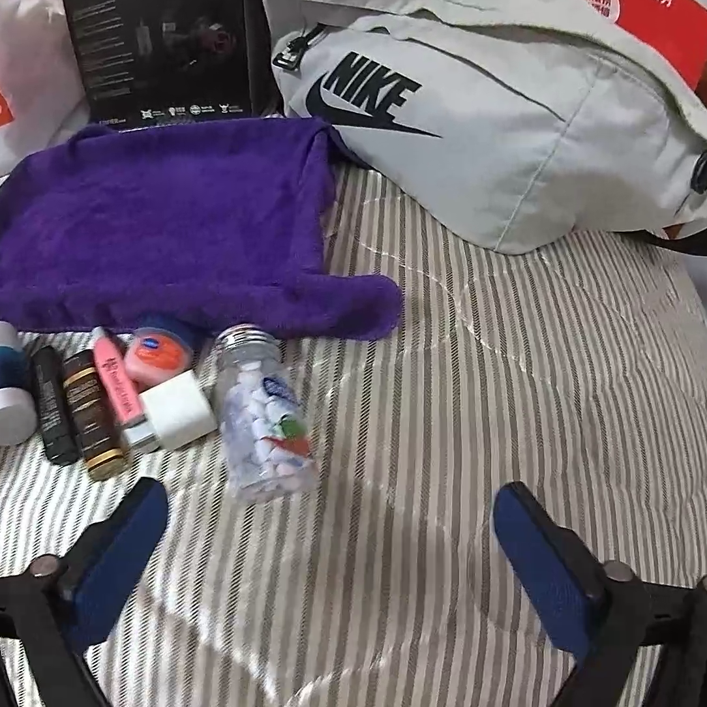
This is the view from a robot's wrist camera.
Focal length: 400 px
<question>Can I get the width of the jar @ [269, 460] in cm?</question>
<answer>Probably around 3.7 cm.</answer>
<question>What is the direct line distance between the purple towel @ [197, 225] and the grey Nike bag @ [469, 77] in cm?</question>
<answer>Around 21.1 cm, point to point.</answer>
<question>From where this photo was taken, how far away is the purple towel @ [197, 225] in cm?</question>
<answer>The purple towel @ [197, 225] sits about 26.5 cm away.</answer>
